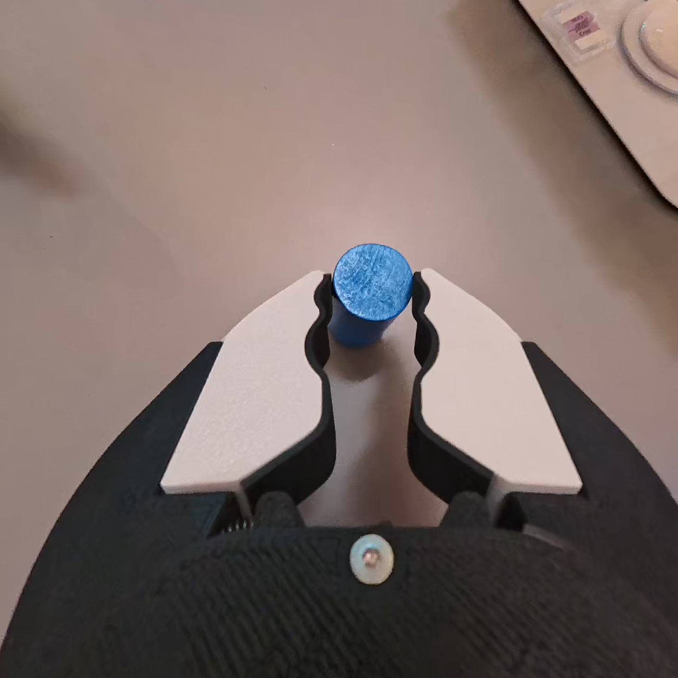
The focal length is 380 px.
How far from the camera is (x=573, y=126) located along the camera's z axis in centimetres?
21.5

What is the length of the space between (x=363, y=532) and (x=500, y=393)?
0.134 feet

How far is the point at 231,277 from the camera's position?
0.196m

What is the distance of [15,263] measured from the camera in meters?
0.195

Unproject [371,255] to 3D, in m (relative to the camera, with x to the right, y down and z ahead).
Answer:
(0.013, -0.031, 0.134)

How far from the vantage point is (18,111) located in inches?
8.21

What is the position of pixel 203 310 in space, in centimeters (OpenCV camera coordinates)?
(-6.6, -1.5, 19.2)

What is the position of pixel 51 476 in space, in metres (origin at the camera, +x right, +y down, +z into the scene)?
(-0.121, 0.056, 0.179)

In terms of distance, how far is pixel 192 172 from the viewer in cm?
20.5

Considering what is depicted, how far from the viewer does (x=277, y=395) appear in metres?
0.082

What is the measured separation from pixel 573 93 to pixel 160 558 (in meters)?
0.310

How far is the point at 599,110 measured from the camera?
21.8 cm

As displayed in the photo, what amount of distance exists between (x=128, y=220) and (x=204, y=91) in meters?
0.090

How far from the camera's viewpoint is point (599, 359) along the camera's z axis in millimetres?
191

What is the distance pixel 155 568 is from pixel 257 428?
2.5cm

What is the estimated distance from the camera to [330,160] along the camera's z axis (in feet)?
0.683

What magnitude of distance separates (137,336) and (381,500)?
0.452 ft
